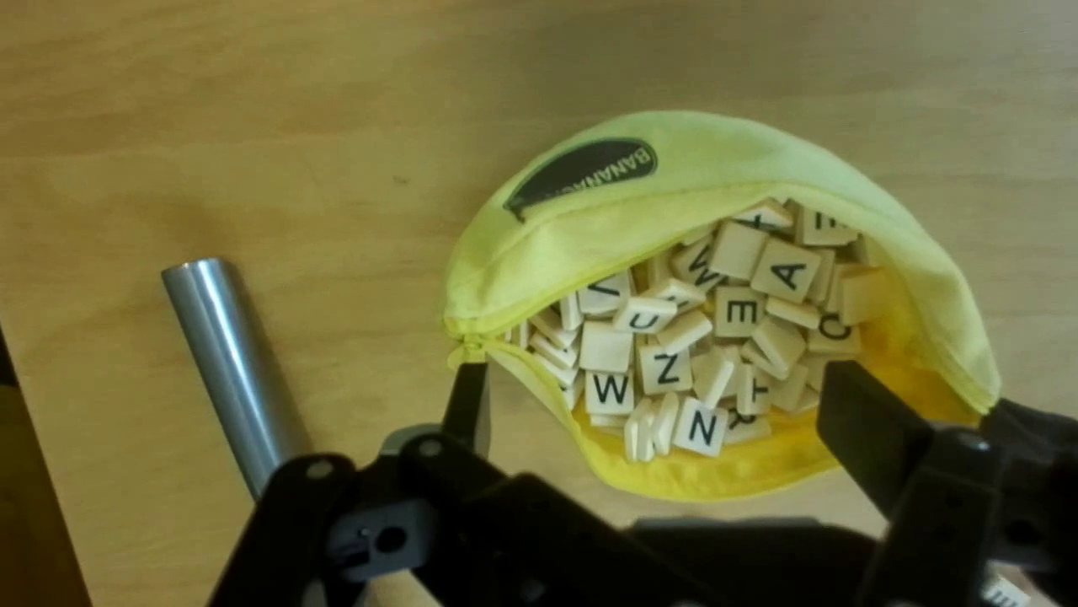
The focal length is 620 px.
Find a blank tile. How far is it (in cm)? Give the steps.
Position in the image: (604, 344)
Endpoints: (581, 344), (631, 350)
Span in pixels = √((631 − 581)² + (350 − 344)²) = 50 px
Real span ≈ 1.9 cm
Depth = focal length × real span ÷ span in pixels = 620 × 1.9 ÷ 50 = 23.6 cm
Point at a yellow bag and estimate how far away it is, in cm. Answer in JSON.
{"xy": [660, 171], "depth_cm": 19.4}
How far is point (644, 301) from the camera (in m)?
0.216
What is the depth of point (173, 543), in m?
0.281
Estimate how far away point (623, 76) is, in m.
0.220
